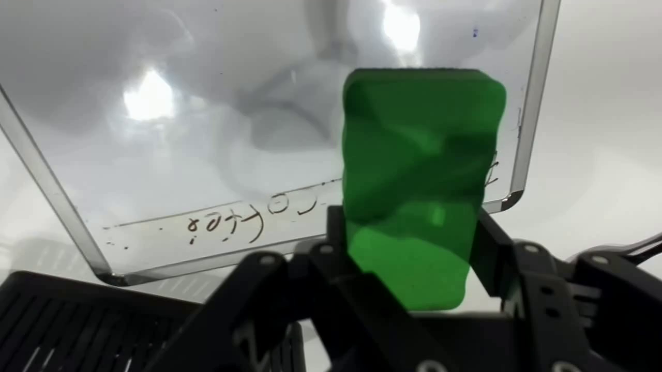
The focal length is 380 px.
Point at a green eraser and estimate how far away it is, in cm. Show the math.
Position in the image: (424, 114)
Edge pixels: (343, 187), (483, 190)
Span in pixels = √((483 − 343)² + (190 − 187)²) = 140 px
Actual span ≈ 5.4 cm
Distance from the camera = focal length × actual span / span in pixels = 380 × 5.4 / 140 = 14.7 cm
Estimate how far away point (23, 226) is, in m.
0.28
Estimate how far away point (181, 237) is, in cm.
30.6
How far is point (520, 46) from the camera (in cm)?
26.4
